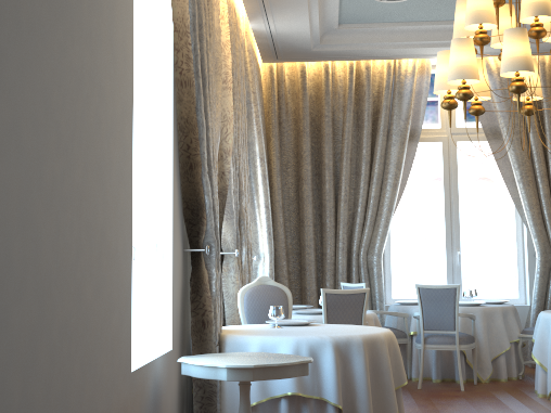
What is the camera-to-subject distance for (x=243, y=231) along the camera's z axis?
9562 millimetres

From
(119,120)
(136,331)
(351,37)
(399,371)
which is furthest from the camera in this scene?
(351,37)

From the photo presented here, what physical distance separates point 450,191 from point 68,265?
991cm

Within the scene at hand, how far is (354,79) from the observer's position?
13.0m

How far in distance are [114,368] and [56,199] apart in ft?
4.31

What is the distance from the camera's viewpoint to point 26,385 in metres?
3.38

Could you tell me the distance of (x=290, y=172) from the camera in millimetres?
13193

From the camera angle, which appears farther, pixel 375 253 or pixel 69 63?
pixel 375 253

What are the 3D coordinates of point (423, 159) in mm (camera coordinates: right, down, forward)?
(3009, -959, 19765)

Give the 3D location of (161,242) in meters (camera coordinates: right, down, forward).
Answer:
(-0.79, 0.24, 6.60)

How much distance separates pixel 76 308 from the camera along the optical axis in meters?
4.06

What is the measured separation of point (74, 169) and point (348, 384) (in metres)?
3.48

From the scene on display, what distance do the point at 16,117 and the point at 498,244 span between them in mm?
17200

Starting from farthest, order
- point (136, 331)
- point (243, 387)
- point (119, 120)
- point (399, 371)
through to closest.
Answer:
point (399, 371) → point (136, 331) → point (243, 387) → point (119, 120)

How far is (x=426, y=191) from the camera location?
19.7m

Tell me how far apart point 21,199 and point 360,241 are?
31.9 ft

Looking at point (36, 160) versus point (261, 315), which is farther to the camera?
point (261, 315)

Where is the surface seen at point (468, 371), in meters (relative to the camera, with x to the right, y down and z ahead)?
(2.18, 1.86, 11.21)

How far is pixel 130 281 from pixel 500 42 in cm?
481

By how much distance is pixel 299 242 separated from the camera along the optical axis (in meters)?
13.1

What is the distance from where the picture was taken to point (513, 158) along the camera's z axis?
1274 cm

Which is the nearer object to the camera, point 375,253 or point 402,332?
point 402,332

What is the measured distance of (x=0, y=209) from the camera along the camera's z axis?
310 centimetres
